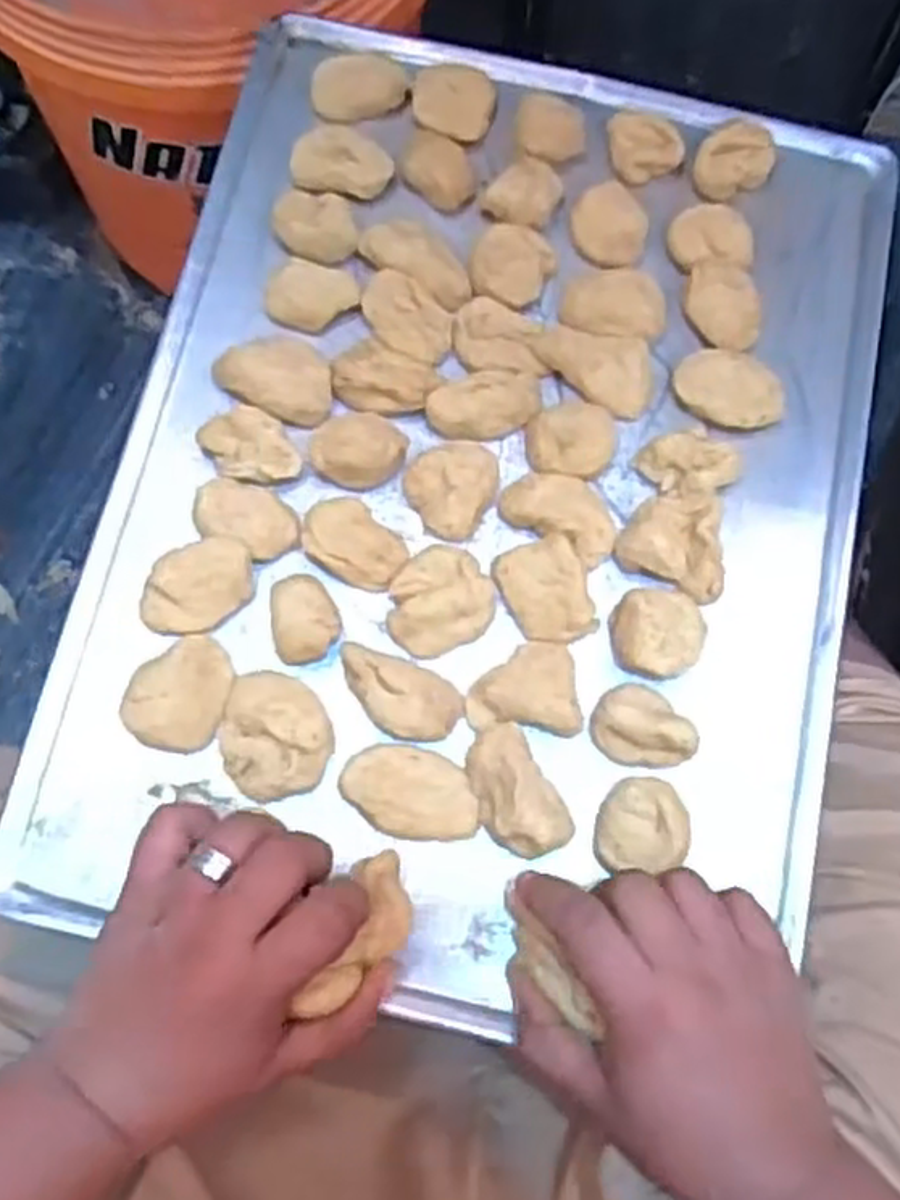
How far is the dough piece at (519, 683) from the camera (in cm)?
46.6
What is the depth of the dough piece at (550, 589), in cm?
48.1
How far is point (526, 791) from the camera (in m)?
0.443
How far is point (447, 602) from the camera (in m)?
0.471
